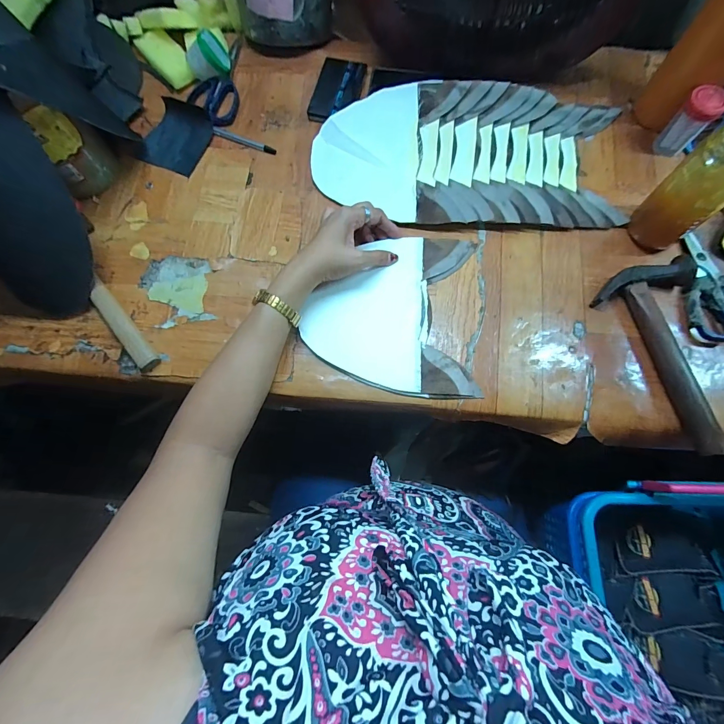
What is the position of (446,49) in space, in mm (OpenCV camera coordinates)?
(119, -442, 498)

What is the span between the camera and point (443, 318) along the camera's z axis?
0.428 meters

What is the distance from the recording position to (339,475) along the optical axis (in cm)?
61.4

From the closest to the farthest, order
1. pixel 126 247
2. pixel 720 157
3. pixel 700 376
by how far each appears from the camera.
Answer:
pixel 720 157
pixel 700 376
pixel 126 247

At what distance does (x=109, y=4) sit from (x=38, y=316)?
502 mm

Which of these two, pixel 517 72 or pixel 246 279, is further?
pixel 517 72

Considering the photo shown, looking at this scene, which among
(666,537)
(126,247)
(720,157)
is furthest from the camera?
(666,537)

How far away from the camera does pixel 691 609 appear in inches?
20.41

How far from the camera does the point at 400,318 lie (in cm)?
42.5

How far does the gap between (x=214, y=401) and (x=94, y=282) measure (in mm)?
245

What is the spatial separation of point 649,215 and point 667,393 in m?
0.213

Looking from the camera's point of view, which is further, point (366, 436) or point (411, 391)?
point (366, 436)

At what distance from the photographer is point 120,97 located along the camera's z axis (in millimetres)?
547

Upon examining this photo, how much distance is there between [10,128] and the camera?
35.1 centimetres

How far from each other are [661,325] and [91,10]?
91.3 centimetres

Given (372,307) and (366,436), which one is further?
(366,436)

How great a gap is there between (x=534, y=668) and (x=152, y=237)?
57.7 centimetres

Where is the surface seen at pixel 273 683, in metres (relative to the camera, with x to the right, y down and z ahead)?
(-0.041, 0.150, 0.164)

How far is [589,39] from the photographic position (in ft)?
1.558

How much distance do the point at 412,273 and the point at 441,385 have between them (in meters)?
0.146

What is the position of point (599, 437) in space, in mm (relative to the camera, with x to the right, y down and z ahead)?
(265, 84, 394)

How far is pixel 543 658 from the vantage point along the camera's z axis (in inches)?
7.66

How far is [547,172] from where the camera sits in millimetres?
480
